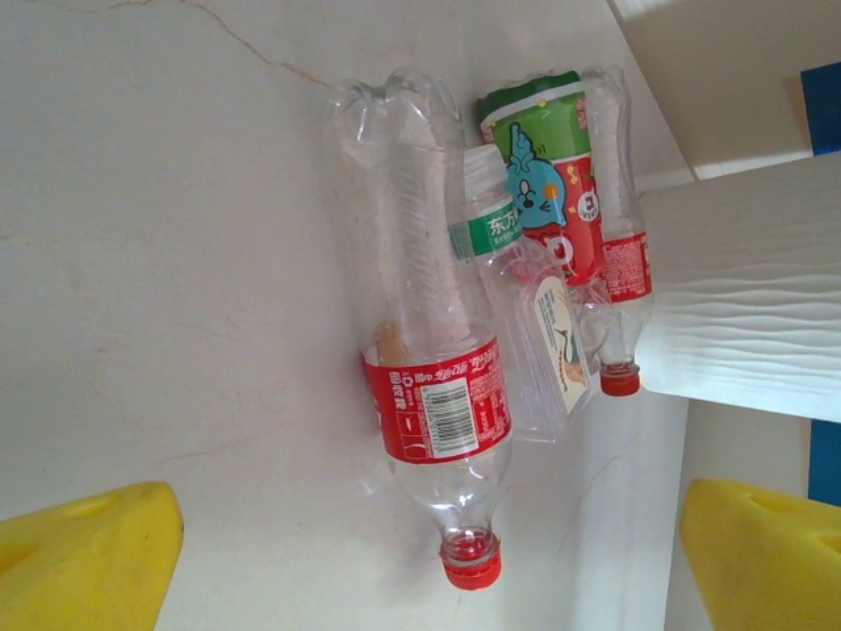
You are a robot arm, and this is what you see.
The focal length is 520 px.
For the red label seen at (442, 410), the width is 2.2 in.
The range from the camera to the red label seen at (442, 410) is 8.5 in.
